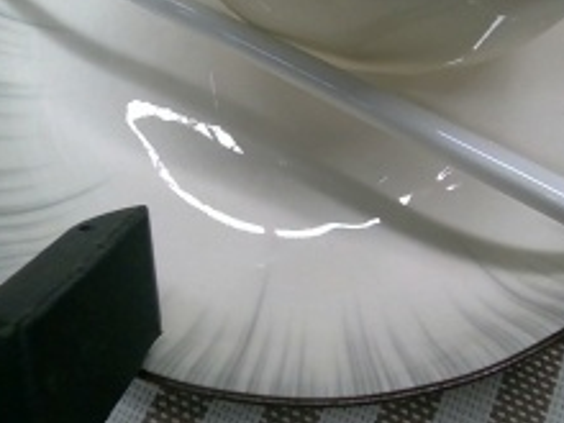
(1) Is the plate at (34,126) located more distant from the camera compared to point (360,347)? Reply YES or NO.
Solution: YES
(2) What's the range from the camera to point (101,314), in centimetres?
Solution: ~7.6 centimetres
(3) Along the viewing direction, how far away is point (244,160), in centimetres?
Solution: ~13.4 centimetres
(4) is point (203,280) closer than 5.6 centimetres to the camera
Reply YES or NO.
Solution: NO
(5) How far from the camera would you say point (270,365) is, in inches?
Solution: ~3.9 inches
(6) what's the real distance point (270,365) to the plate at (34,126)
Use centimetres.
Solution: ~7.9 centimetres
